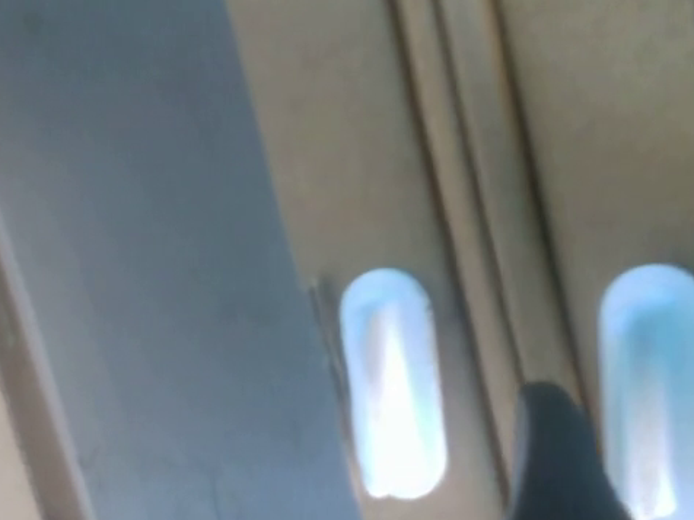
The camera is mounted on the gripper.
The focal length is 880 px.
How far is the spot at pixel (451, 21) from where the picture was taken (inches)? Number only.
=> 4.9
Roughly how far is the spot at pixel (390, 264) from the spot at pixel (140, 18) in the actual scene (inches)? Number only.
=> 2.4
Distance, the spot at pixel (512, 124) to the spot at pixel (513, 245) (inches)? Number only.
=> 0.7
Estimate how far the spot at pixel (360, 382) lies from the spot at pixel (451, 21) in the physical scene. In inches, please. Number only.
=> 2.2
